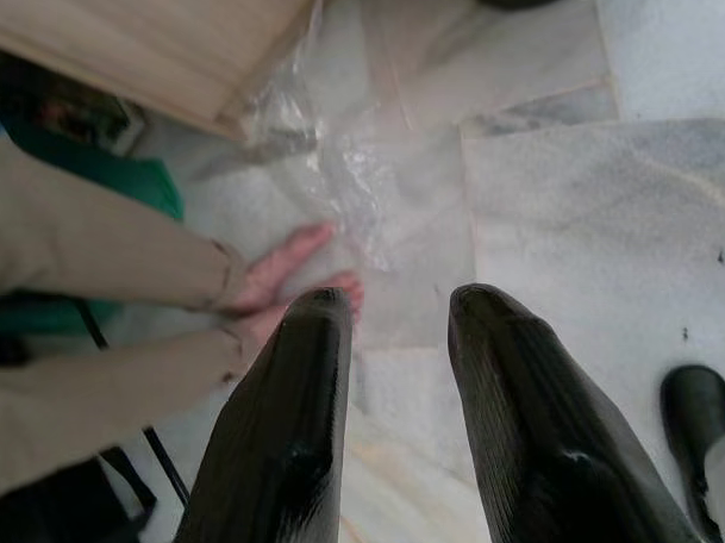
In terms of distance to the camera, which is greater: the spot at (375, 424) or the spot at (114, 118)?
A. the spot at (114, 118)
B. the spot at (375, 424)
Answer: A.
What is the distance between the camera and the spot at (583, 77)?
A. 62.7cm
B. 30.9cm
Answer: A.
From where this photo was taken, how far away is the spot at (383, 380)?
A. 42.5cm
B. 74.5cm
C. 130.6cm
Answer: B.
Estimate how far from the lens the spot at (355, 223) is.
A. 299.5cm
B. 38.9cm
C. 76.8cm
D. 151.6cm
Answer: C.
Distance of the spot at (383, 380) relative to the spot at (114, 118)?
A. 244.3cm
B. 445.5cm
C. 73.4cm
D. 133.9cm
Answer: C.
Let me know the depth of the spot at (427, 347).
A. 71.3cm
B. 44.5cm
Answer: A.
